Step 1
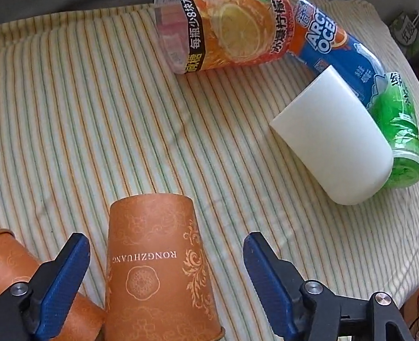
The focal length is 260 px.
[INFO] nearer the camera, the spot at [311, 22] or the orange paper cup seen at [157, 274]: The orange paper cup seen at [157, 274].
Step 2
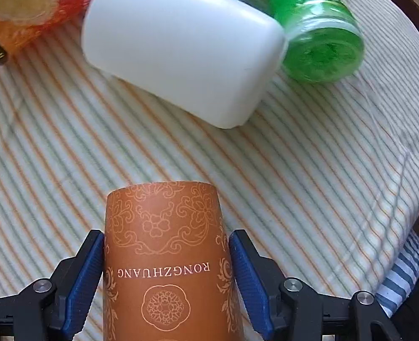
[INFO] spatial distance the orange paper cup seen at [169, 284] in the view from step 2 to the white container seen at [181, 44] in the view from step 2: 10 cm.
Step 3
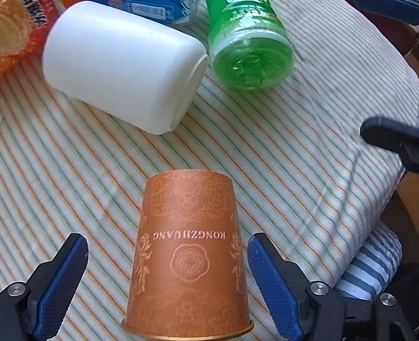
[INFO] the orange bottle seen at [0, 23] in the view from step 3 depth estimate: 13 cm.
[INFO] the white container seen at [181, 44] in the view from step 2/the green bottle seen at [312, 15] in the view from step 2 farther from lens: The green bottle.
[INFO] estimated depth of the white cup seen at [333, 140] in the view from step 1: 17 cm.
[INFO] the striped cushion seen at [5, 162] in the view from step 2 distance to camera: 14 cm.
